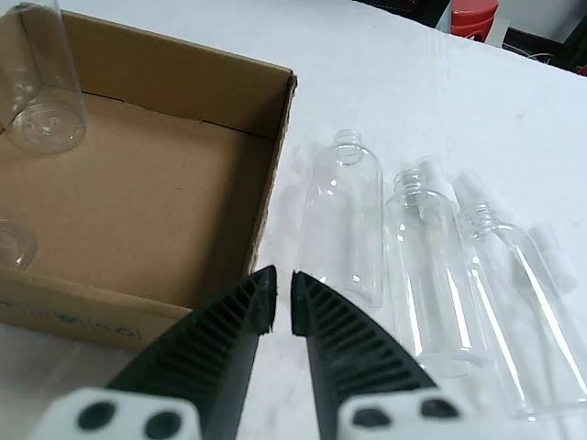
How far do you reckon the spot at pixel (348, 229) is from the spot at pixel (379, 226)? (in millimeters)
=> That's roughly 19 mm.
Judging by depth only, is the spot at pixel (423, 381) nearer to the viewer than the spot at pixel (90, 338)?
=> yes
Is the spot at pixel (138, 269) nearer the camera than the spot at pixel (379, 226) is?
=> yes
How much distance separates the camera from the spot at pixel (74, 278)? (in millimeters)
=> 194 mm or so.
